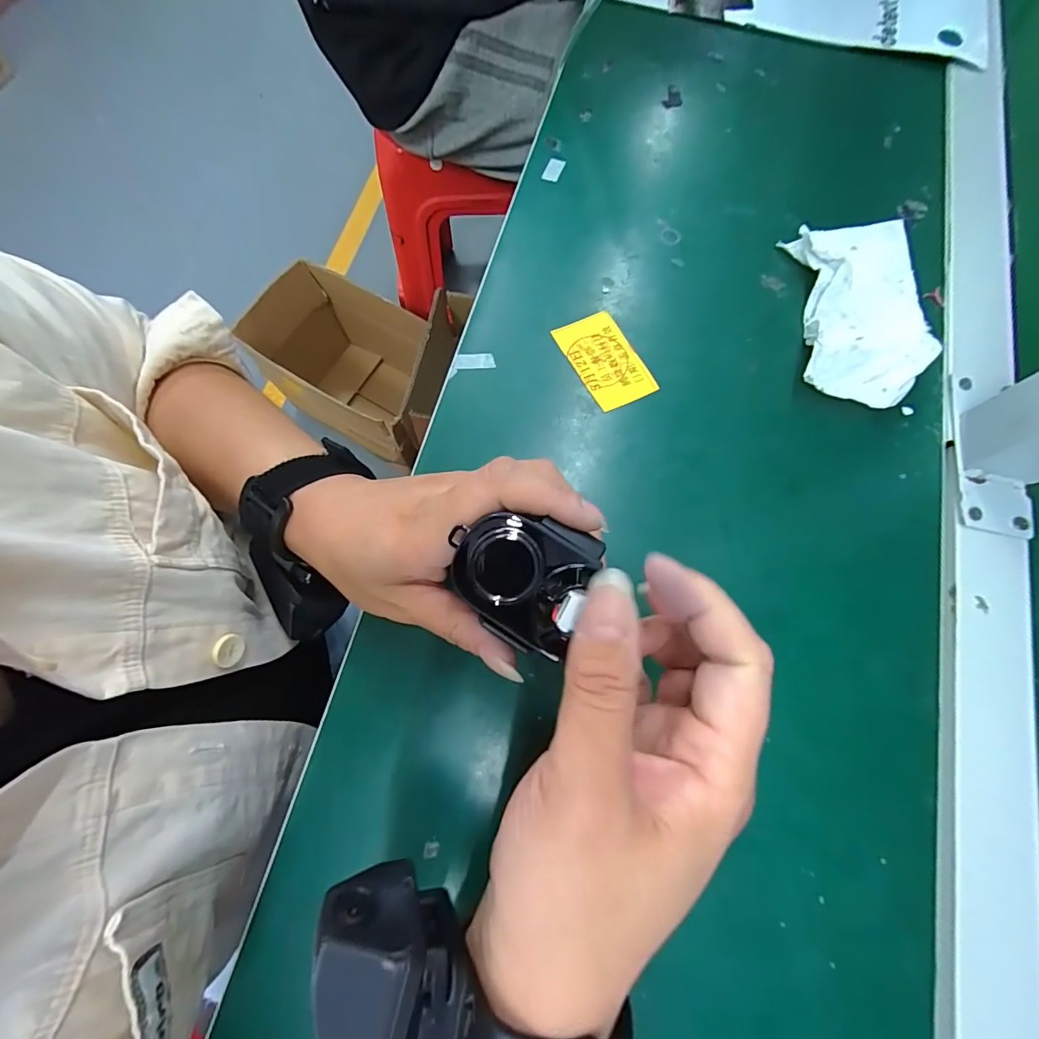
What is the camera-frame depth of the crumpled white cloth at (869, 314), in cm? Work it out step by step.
Edge pixels: (847, 227), (884, 409)
Physical span across the line of sight ≈ 11.5 cm
Span in pixels = √((884 - 847)² + (409 - 227)²) = 186 px
Focal length ≈ 460 px
Distance = focal length · physical span / span in pixels = 460 · 11.5 / 186 = 28.4 cm
